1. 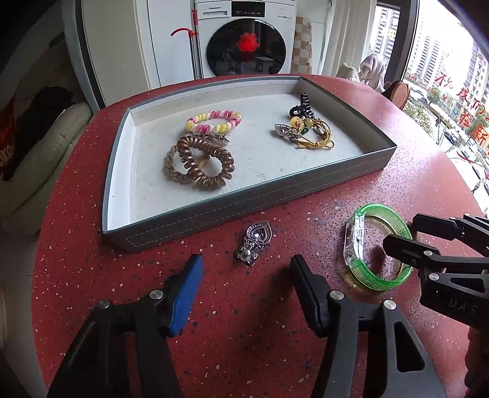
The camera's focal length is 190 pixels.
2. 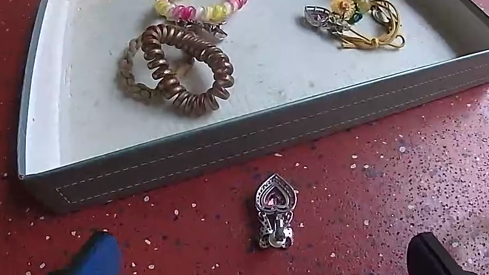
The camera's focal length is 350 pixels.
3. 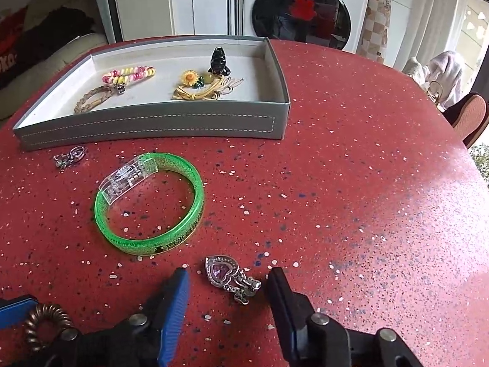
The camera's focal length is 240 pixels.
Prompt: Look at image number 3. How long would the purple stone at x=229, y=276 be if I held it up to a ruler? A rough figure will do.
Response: 3 centimeters

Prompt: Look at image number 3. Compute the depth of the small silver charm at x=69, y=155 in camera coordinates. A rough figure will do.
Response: 18 centimeters

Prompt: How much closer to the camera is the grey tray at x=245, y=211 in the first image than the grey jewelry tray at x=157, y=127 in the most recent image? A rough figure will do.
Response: 4 centimeters

